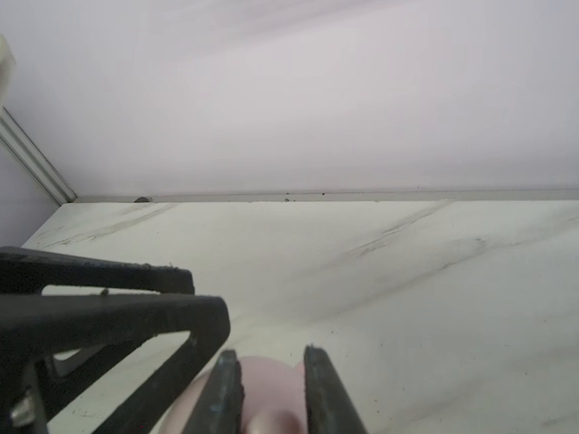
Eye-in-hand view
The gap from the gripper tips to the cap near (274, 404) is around 1 centimetre.
